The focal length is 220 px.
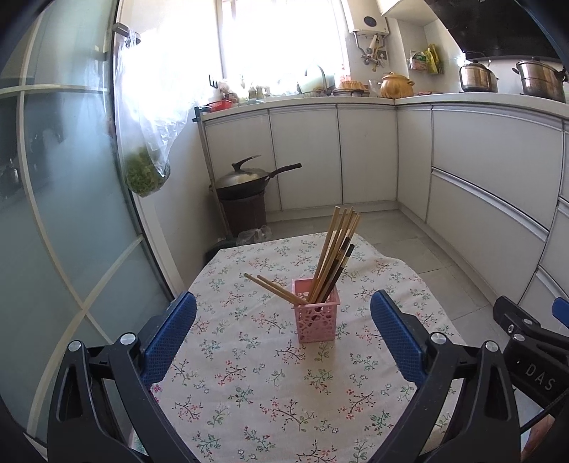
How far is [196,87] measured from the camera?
1009mm

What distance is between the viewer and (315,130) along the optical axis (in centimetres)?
118.9

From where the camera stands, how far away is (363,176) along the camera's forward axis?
1.32 m

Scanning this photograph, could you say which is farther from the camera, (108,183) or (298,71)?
(298,71)

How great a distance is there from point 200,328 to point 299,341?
21.7 cm

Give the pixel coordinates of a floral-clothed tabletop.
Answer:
[249, 384]

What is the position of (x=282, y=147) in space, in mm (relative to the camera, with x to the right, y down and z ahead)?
(-11, -504, 1236)

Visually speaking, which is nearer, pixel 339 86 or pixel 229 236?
pixel 229 236

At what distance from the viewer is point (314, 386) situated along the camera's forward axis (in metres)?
0.29

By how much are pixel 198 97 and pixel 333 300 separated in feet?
4.31

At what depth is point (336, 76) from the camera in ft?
4.84

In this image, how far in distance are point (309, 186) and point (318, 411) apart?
124.4 cm

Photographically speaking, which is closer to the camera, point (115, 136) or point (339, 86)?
point (115, 136)

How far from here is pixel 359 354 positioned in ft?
1.07

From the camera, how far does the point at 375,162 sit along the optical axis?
4.173 ft

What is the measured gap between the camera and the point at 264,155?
1252 millimetres

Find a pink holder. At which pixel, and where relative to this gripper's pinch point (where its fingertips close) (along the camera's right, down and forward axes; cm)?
(316,315), offset (5.2, 9.8, 20.3)

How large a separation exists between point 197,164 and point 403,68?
5.532 feet

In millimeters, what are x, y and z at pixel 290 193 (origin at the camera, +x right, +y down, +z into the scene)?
(40, -252, 1375)
